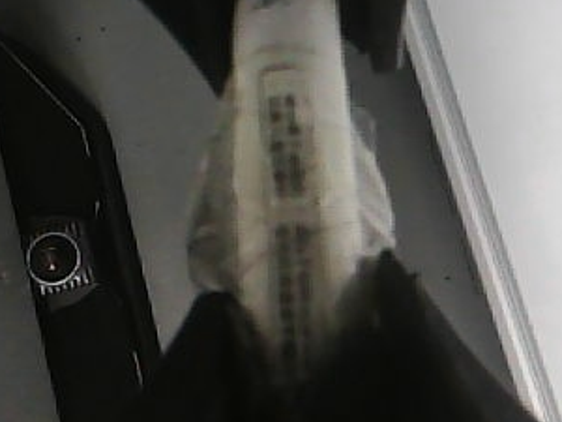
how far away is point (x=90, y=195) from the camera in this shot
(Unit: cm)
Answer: ~88.5 centimeters
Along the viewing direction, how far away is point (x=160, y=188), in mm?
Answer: ~967 millimeters
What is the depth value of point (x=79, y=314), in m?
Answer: ~0.860 meters
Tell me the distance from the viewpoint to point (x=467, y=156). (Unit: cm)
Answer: ~40.2 centimeters
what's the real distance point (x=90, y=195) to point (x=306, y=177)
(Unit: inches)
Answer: ~30.9 inches
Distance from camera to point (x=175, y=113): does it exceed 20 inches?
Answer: yes
